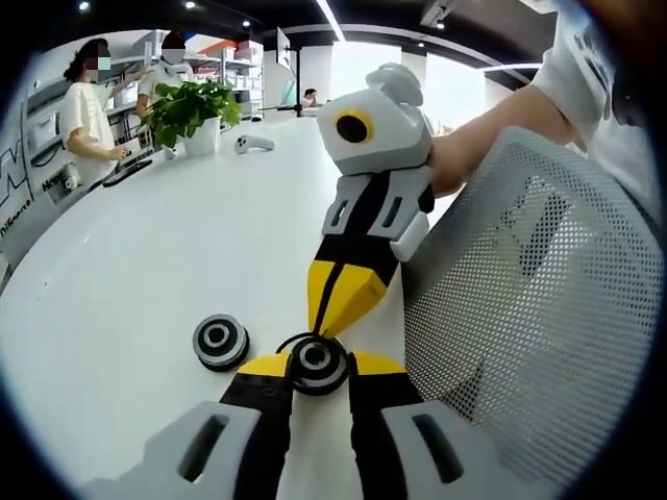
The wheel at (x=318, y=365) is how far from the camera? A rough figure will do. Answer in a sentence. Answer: The camera's distance to the wheel at (x=318, y=365) comes out to 13 cm.
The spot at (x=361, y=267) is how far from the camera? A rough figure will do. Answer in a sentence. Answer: The camera's distance to the spot at (x=361, y=267) comes out to 13 cm.
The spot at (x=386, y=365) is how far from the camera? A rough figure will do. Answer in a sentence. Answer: The camera's distance to the spot at (x=386, y=365) comes out to 9 cm.
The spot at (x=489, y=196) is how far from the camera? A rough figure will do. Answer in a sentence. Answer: The camera's distance to the spot at (x=489, y=196) comes out to 15 cm.
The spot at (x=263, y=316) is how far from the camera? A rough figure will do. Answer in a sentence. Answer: The camera's distance to the spot at (x=263, y=316) comes out to 17 cm.
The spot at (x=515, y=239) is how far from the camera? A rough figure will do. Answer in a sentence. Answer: The camera's distance to the spot at (x=515, y=239) comes out to 12 cm.
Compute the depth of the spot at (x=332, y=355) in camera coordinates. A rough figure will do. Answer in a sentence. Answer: From where the picture was taken, the spot at (x=332, y=355) is about 13 cm away.
